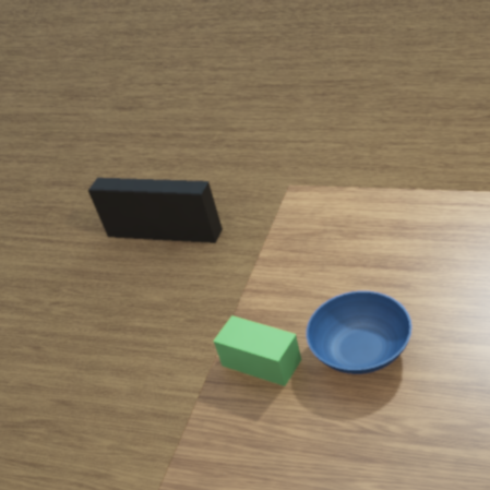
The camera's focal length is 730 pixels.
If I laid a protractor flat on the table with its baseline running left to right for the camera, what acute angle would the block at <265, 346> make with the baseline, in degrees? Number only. 31
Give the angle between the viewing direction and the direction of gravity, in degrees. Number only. 51
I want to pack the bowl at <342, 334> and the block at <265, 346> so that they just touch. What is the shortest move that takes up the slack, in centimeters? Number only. 1.2
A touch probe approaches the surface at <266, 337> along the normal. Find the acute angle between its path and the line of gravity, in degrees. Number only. 0
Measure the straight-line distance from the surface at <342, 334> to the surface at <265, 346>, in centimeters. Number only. 11.9
